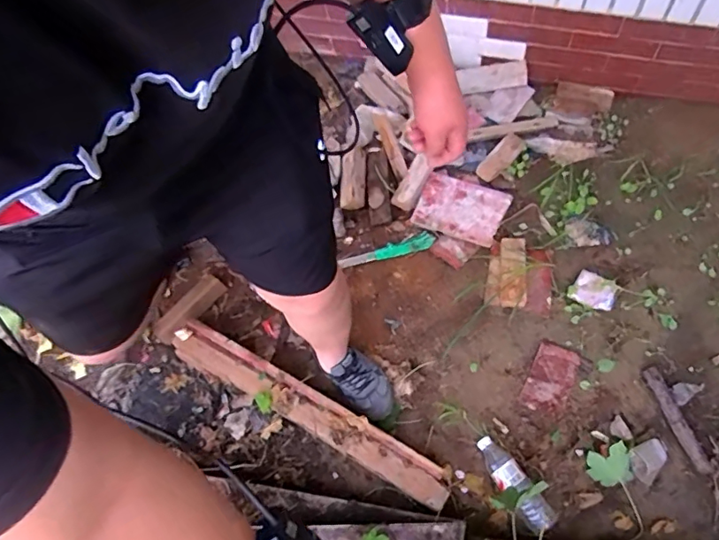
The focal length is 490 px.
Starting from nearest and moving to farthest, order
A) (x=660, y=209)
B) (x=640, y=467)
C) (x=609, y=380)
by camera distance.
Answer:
(x=640, y=467), (x=609, y=380), (x=660, y=209)

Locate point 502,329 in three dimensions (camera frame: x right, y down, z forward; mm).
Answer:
(364, 152, 1191)

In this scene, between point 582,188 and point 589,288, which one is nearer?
point 589,288

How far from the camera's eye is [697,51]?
1.234 meters

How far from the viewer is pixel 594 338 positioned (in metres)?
1.134

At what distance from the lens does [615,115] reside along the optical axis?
1381mm

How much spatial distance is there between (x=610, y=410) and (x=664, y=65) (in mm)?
961

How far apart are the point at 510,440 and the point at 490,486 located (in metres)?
0.109

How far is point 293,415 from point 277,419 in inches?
2.02

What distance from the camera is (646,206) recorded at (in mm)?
1262

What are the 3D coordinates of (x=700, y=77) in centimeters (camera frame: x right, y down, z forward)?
(95.1, -53.4, 127.6)

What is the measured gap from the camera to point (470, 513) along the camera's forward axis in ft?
3.299

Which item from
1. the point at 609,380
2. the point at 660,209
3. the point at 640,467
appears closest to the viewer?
the point at 640,467

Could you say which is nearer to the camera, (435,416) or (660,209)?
(435,416)

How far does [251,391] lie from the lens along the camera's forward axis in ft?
3.880

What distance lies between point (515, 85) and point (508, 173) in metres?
0.307

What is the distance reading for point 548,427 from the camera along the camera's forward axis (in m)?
1.055

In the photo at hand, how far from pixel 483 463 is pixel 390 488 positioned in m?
0.214

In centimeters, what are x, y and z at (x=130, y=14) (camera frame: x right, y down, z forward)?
(-9.0, -10.2, 22.3)

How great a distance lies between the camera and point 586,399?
3.556 ft

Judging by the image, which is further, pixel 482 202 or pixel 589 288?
pixel 482 202

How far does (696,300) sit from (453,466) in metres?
0.742

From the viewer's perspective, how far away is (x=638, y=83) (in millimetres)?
1360
